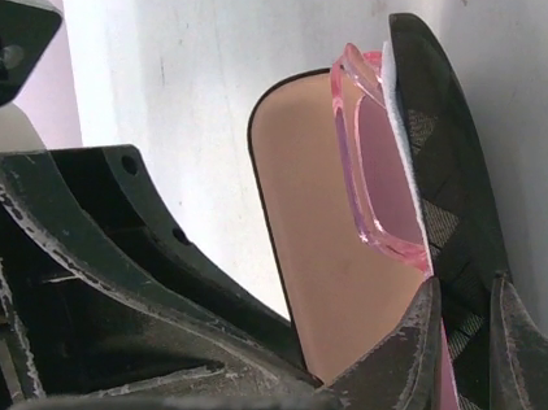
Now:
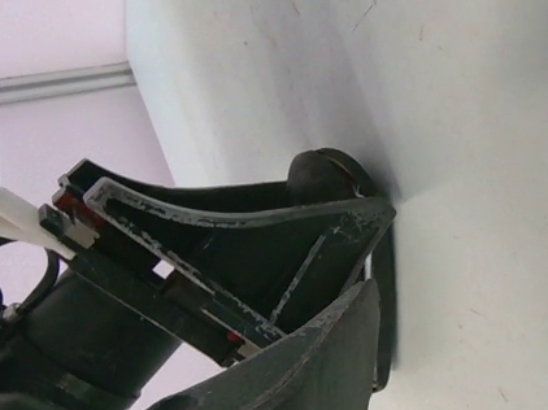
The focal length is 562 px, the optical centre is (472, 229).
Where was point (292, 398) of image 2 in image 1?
on the gripper
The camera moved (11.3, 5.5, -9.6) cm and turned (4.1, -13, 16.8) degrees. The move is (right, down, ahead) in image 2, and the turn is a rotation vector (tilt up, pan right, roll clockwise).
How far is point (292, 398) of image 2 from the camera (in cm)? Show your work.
Same point in image 1: it moves with the camera, so can't triangulate
Depth ≈ 7.7 cm
